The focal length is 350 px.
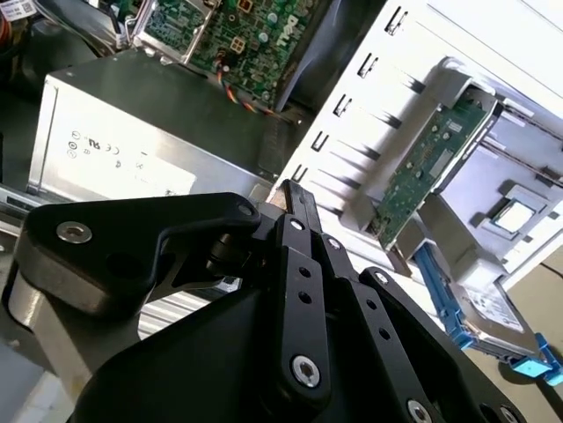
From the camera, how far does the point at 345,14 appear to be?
0.562ft

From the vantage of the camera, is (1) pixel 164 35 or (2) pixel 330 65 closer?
(2) pixel 330 65

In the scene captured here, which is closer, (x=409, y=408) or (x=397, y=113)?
(x=409, y=408)

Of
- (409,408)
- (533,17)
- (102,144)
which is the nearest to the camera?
(409,408)

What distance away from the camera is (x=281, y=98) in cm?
19.0

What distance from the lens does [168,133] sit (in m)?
0.20

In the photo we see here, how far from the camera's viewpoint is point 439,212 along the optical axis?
34.7cm

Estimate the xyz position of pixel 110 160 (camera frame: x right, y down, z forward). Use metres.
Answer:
(-0.104, -0.031, 0.212)

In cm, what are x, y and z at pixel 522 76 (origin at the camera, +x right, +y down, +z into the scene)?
(23.2, -12.9, 33.1)

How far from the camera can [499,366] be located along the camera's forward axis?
1.85 meters

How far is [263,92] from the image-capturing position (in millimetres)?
327

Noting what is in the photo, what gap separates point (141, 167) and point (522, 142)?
36.7 centimetres

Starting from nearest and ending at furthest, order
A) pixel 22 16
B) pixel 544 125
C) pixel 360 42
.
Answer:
pixel 360 42, pixel 22 16, pixel 544 125

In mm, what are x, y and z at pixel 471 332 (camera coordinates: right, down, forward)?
(165, 105, 298)

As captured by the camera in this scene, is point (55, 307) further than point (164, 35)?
No

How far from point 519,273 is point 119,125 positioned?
504 mm

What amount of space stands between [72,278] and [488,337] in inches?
13.37

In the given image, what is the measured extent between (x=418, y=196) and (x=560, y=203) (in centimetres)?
22.4

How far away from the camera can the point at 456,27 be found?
0.31 metres

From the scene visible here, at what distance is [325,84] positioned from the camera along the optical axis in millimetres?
189

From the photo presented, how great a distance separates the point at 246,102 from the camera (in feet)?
1.06

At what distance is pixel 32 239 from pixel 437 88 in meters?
0.35

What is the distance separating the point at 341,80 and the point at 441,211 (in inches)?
8.91
